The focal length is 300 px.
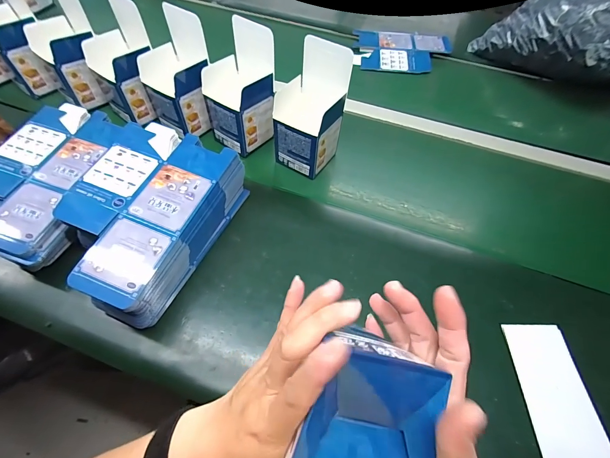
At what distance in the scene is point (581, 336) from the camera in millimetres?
388

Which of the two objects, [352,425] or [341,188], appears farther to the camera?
[341,188]

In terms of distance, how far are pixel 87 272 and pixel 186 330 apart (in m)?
0.13

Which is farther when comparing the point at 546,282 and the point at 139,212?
the point at 546,282

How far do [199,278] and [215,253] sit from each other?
0.04 metres

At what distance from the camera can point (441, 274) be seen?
419 millimetres

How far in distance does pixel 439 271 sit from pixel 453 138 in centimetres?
30.4

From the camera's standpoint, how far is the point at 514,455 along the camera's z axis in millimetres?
321

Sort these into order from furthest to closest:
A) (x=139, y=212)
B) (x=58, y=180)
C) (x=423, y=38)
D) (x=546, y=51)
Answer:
(x=423, y=38) > (x=546, y=51) > (x=58, y=180) > (x=139, y=212)

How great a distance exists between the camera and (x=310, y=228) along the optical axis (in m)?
0.47

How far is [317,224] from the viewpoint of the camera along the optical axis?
1.544 ft

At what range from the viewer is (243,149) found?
52.2 cm

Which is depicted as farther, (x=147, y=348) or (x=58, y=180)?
(x=58, y=180)

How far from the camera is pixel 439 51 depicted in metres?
0.71

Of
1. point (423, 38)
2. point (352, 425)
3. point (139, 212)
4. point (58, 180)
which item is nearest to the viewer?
point (352, 425)

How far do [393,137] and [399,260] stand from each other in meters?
0.29

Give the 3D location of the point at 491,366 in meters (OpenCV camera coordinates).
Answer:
(0.228, 0.169, 0.369)

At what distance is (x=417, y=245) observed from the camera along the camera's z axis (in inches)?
17.54

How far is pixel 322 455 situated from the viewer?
167mm

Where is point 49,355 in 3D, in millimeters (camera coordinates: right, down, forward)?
(-465, 231, 548)

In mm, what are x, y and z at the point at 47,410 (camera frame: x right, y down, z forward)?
(-775, 547, 906)

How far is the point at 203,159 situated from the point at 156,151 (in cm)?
6.5

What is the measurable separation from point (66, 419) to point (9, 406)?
6.24 inches
